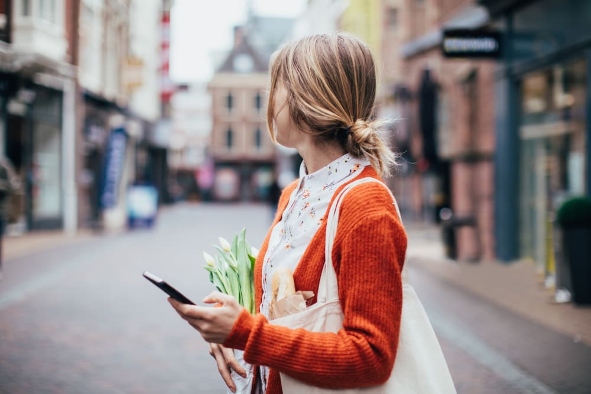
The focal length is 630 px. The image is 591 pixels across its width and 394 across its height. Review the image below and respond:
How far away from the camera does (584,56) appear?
835 cm

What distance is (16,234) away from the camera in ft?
50.1

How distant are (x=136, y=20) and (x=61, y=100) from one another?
11501 mm

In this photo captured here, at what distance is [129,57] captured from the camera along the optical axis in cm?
2300

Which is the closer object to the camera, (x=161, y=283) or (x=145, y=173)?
(x=161, y=283)

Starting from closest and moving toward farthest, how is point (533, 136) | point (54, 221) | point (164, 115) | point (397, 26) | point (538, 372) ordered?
point (538, 372)
point (533, 136)
point (54, 221)
point (397, 26)
point (164, 115)

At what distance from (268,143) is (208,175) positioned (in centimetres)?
610

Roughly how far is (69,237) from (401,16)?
13287 mm

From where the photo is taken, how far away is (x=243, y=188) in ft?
184

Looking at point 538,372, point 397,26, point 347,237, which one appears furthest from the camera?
point 397,26

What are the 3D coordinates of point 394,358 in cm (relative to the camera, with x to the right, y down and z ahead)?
(22, 35, 136)

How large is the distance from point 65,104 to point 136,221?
388 centimetres

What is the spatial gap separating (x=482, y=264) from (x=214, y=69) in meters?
48.3

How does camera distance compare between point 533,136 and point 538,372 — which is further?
point 533,136

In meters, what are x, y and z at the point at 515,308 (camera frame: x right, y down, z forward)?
(2.45, 1.24, 6.96)

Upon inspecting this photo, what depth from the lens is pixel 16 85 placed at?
14.9 meters

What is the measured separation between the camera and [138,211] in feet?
61.2

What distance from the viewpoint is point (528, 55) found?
10125 mm

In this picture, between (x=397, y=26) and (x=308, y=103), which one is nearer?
(x=308, y=103)

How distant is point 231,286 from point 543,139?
9.34 m

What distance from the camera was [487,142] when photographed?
12047 millimetres

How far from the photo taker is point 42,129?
17.0 metres

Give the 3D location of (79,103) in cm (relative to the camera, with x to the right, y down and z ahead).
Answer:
(-621, -270, 1798)
